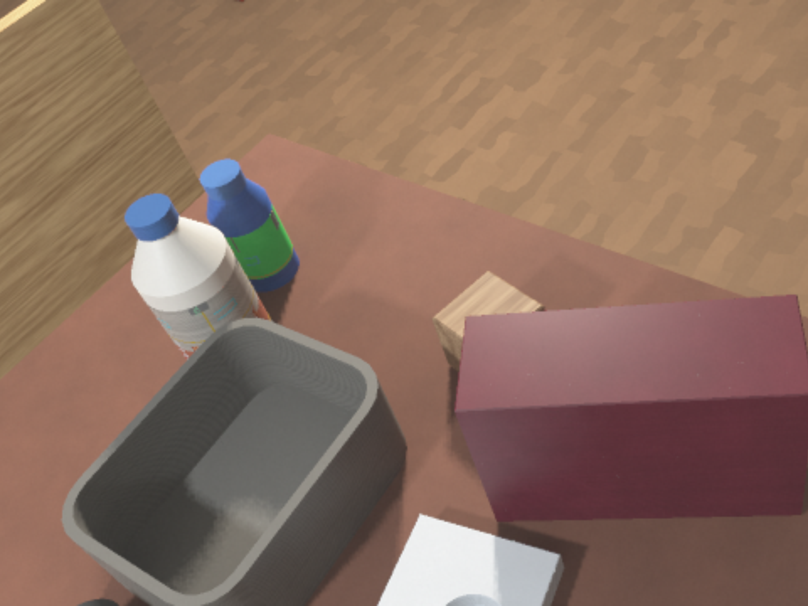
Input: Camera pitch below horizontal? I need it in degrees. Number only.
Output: 46
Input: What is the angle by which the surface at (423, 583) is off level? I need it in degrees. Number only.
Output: 0
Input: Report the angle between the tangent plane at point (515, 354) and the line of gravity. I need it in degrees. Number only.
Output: 90
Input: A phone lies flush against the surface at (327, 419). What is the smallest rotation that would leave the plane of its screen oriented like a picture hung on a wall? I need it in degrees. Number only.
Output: 90
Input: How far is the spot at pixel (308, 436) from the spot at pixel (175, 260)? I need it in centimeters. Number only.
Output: 15
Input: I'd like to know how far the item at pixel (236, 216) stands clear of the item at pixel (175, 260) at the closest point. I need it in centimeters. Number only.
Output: 3
